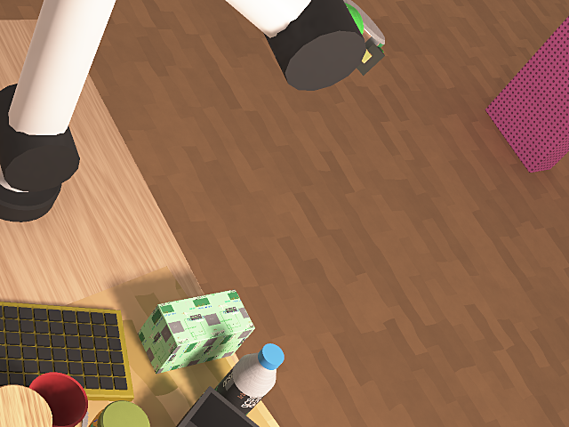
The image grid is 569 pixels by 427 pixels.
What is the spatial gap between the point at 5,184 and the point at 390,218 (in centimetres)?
189.6

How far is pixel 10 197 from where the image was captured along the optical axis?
1409mm

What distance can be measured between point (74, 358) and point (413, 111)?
2415 mm

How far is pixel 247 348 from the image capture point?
2.612 m

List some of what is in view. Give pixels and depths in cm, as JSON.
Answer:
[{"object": "box", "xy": [195, 330], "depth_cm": 136.9}]

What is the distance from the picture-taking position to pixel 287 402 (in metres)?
2.568

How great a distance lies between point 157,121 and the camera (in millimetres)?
2954

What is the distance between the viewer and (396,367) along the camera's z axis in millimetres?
2810

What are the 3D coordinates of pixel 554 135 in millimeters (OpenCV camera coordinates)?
(910, -262, 3581)

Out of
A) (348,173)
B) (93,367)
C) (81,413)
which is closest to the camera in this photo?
(81,413)

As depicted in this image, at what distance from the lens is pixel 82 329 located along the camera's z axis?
1.358 m

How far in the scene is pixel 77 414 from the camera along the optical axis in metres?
1.233

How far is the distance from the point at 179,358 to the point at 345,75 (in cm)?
43.5

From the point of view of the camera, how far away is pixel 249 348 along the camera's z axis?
2.614 m

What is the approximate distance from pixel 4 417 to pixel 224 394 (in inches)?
12.67

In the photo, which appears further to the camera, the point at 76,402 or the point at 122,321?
the point at 122,321

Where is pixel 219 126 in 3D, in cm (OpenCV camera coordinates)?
(-18.9, -25.0, 306.2)

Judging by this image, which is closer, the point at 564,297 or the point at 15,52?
the point at 15,52
